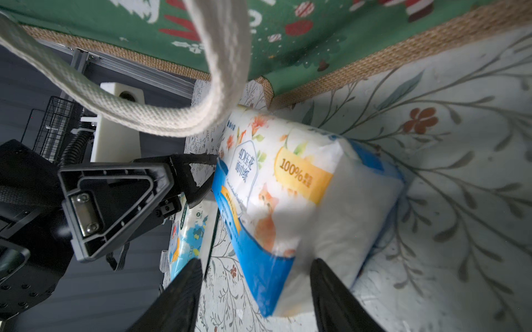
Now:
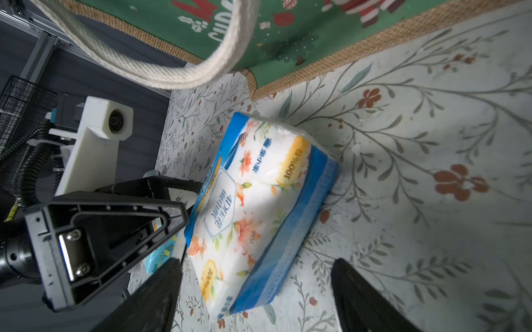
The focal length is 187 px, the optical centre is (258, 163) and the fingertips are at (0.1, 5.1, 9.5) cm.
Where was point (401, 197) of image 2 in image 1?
[473, 274]
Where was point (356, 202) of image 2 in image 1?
[400, 262]
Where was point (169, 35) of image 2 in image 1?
[171, 57]
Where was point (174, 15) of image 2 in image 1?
[167, 41]
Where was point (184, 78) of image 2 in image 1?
[176, 124]
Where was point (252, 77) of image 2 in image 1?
[268, 84]
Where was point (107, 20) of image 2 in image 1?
[107, 50]
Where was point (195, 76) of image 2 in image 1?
[187, 123]
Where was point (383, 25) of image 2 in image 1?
[442, 17]
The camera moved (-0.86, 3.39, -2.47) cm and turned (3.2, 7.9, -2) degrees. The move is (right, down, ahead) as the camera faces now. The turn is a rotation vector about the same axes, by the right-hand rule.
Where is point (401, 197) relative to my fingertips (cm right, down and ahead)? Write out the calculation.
Same point in image 1: (473, 274)
Lens distortion: small
Corrected for the turn = (473, 274) rotated by (-3.2, -7.9, 2) degrees = (423, 279)
Shift in y = 279 - 197 = 82 px
Pixels from centre = 279 - 163 = 116 px
Depth = (focal length * move down - pixels from centre * move ahead) / shift = (187 * 3.39 - 116 * (-2.47)) / 82 = (633.93 - (-286.52)) / 82 = 920.45 / 82 = 11.2 cm
Right of the camera ≈ 8.7 cm
Down from the camera ≈ 1.9 cm
Offset = (right, down, depth) - fingertips = (8.7, 1.9, 11.2) - (0.1, 5.1, 9.5) = (8.6, -3.2, 1.7) cm
If I closed now, would that point be between the fingertips? no
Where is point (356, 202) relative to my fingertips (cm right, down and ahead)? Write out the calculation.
Same point in image 1: (400, 262)
Lens distortion: small
Corrected for the turn = (400, 262) rotated by (-3.2, -7.9, 2) degrees = (363, 271)
Shift in y = 271 - 202 = 69 px
Pixels from centre = 271 - 163 = 108 px
Depth = (focal length * move down - pixels from centre * move ahead) / shift = (187 * 3.39 - 108 * (-2.47)) / 69 = (633.93 - (-266.76)) / 69 = 900.69 / 69 = 13.1 cm
Right of the camera = (x - centre x) * depth / focal length = (356 - 258) * 13.1 / 187 = 6.9 cm
Down from the camera = (y - centre y) * depth / focal length = (202 - 163) * 13.1 / 187 = 2.7 cm
Offset = (right, down, depth) - fingertips = (6.9, 2.7, 13.1) - (0.1, 5.1, 9.5) = (6.8, -2.4, 3.6) cm
If I closed now, would that point be between the fingertips? no
